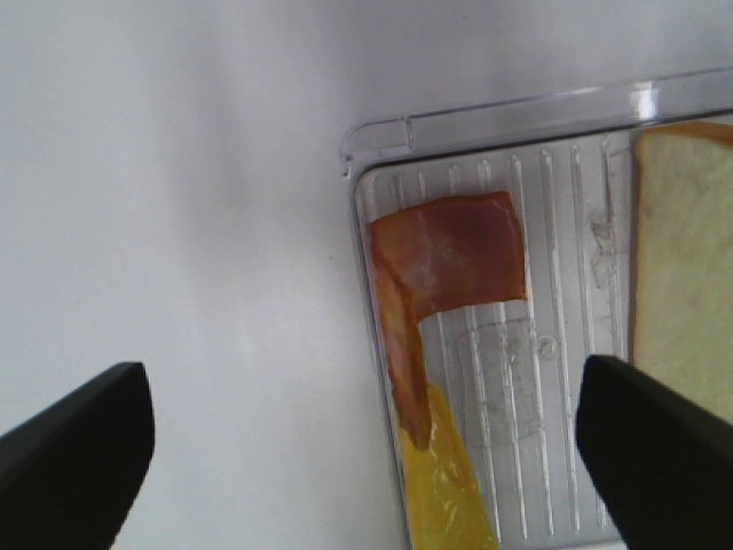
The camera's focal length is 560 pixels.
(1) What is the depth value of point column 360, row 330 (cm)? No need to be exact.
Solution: Approximately 22 centimeters.
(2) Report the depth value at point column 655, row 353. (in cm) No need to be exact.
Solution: Approximately 21 centimeters.
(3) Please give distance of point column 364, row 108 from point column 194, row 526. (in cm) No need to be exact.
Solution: Approximately 18 centimeters.
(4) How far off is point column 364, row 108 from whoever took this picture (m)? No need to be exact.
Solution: Approximately 0.20 meters.
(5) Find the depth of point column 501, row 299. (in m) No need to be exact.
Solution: Approximately 0.21 meters.
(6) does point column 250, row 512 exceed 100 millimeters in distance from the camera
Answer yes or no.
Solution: Yes.
